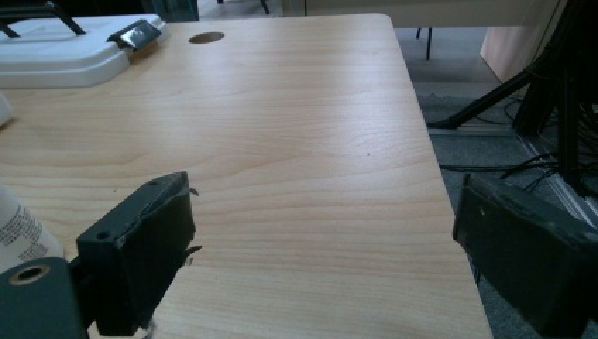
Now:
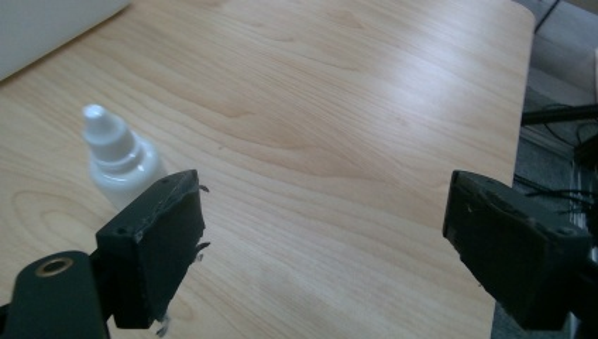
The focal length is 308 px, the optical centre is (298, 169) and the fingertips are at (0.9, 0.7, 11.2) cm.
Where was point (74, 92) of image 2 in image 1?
out of view
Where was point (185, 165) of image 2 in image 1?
[75, 218]
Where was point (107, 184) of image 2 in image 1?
out of view
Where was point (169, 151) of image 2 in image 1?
[56, 213]
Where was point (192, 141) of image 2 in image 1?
[83, 196]
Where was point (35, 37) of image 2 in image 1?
out of view
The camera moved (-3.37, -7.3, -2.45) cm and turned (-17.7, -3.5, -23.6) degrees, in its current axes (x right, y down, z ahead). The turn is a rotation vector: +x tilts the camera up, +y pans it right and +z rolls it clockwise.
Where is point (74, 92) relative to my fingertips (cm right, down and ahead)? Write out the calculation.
In image 1: out of view, so can't triangulate
Estimated depth ≈ 21.3 cm
Right of the camera ≈ -15.7 cm
Down from the camera ≈ -5.4 cm
From the fingertips = (right, down, depth) - fingertips = (-15.7, -5.4, 21.3) - (0.9, 0.7, 11.2) = (-16.6, -6.1, 10.1) cm
Between the fingers? no
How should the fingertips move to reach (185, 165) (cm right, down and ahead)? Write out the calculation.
In image 1: (75, 218)
Lens distortion: small
Corrected for the turn = (75, 218) rotated by (17.7, 3.5, 23.6) degrees = (112, 34)
Parallax in y = 34 - 165 = -131 px
Pixels from centre = 34 - 169 = -135 px
Depth = (focal length × move down - pixels from centre × move ahead) / parallax = (308 × (-7.3) - (-135) × (-2.45)) / (-131) = (-2248.4 - 330.75) / (-131) = -2579.15 / (-131) = 19.7 cm
Right of the camera = (x - centre x) × depth / focal length = (185 - 298) × 19.7 / 308 = -7.2 cm
Down from the camera = (y - centre y) × depth / focal length = (165 - 169) × 19.7 / 308 = -0.3 cm
From the fingertips = (right, down, depth) - fingertips = (-7.2, -0.3, 19.7) - (0.9, 0.7, 11.2) = (-8.1, -1.0, 8.5) cm
Between the fingers? no
